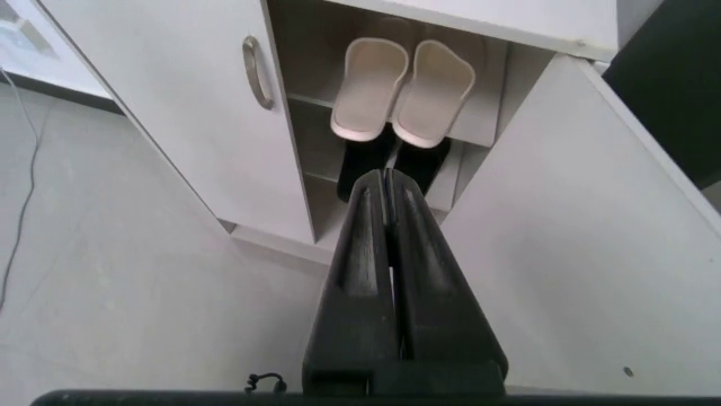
pixel (282, 382) range from camera: 39 inches
range delta pixel (149, 284) minus pixel (616, 279): 30 inches
pixel (125, 276) distance from lens: 43 inches
pixel (101, 261) depth: 44 inches
depth reading for pixel (41, 255): 44 inches
